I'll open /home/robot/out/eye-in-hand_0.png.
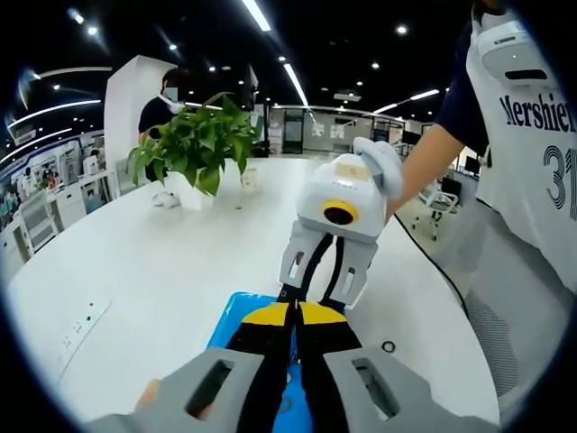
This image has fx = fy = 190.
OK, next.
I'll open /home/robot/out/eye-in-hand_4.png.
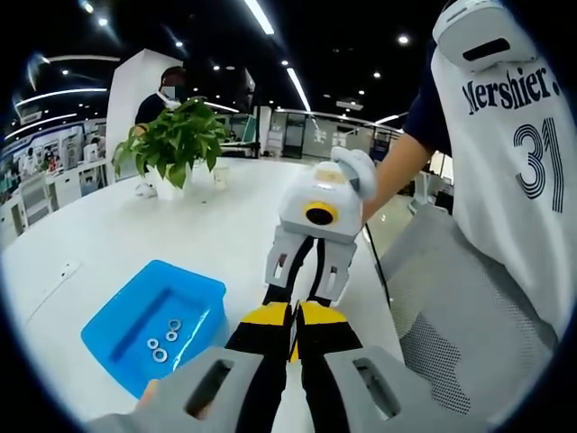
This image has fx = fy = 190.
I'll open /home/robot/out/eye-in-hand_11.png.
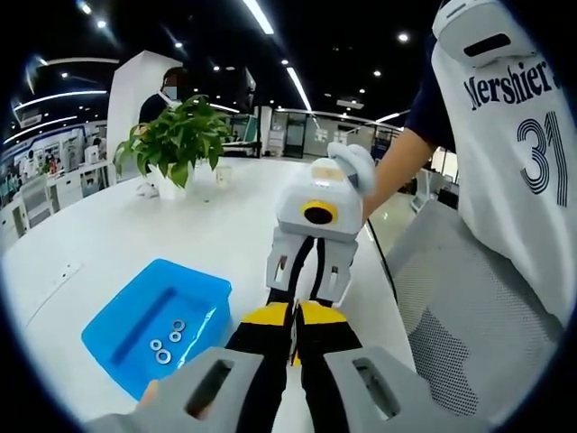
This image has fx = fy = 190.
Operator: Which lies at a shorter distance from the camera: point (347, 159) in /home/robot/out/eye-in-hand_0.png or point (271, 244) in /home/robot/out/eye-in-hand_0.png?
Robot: point (347, 159) in /home/robot/out/eye-in-hand_0.png
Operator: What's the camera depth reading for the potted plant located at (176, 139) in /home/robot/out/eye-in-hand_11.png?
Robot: about 0.397 m
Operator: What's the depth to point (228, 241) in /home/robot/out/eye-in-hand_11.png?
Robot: about 0.380 m
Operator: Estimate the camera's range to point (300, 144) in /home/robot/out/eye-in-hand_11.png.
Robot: about 5.439 m
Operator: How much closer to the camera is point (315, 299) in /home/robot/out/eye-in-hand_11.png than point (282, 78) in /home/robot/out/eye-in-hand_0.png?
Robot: 3.624 m
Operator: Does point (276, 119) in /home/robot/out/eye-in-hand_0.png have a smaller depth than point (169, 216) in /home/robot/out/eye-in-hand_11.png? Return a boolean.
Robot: false
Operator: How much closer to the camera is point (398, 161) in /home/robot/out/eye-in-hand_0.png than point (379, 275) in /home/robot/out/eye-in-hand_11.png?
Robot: 0.163 m
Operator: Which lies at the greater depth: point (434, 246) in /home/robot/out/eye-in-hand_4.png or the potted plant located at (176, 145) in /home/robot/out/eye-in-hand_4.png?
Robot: the potted plant located at (176, 145) in /home/robot/out/eye-in-hand_4.png
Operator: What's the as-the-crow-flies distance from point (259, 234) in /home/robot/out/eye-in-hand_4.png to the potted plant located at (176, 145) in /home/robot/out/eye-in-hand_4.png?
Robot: about 0.311 m
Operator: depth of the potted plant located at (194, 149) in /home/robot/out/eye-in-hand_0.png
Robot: about 0.408 m
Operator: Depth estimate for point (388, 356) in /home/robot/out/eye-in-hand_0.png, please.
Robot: about 0.047 m
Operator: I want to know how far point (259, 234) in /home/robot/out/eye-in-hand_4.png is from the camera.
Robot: about 0.434 m
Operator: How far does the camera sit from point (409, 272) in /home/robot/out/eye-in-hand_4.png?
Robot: about 0.275 m
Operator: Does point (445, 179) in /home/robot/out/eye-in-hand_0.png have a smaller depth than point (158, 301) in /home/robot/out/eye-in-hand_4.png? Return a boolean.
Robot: false
